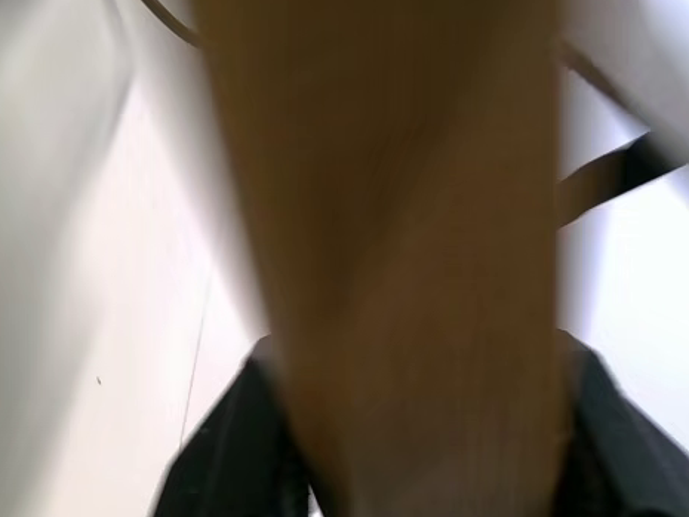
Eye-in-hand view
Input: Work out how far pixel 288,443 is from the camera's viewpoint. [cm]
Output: about 6.6 centimetres
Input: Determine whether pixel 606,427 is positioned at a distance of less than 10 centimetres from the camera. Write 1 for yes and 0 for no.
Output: 1
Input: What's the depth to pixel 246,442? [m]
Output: about 0.064 metres
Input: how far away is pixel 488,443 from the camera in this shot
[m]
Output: about 0.060 metres
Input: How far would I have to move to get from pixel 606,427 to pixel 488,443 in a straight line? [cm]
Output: about 1.4 centimetres
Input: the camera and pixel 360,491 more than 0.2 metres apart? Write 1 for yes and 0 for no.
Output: 0
